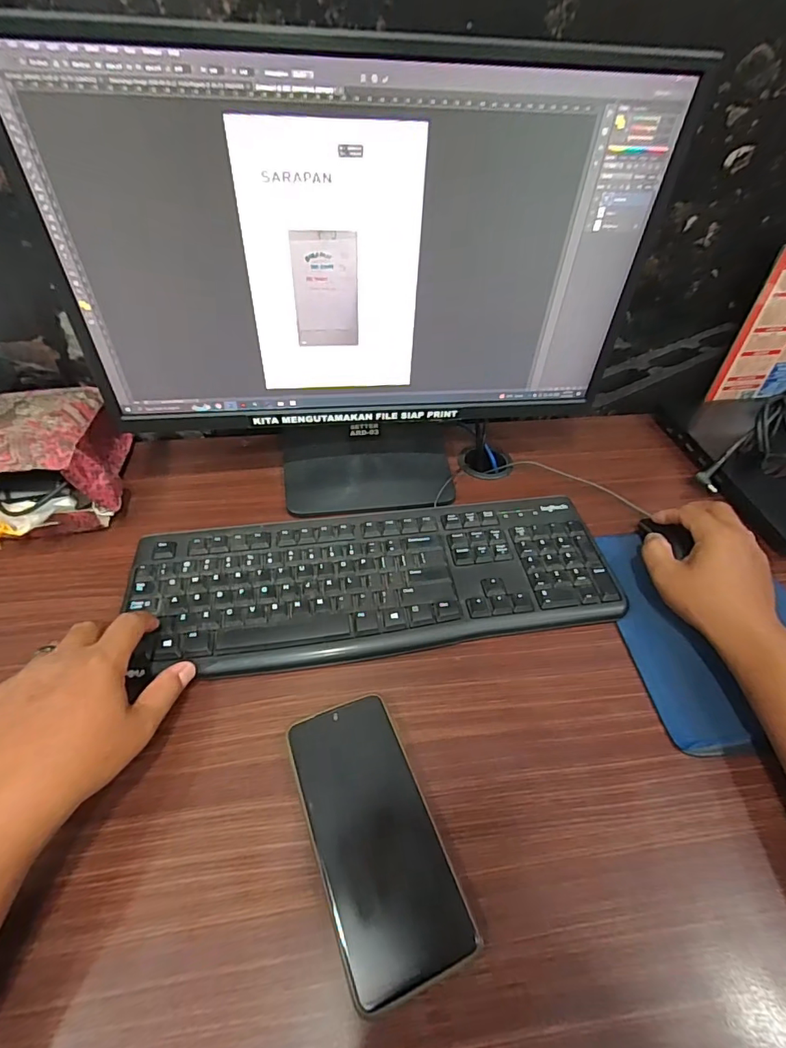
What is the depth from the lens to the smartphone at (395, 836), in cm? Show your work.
Edges: (329, 710), (422, 988)
Real size across the line of sight ≈ 19.2 cm
Size in the image = sqrt((422 - 329)^2 + (988 - 710)^2) = 293 px
Focal length ≈ 480 px
Depth = focal length * real size / size in the image = 480 * 19.2 / 293 = 31.5 cm
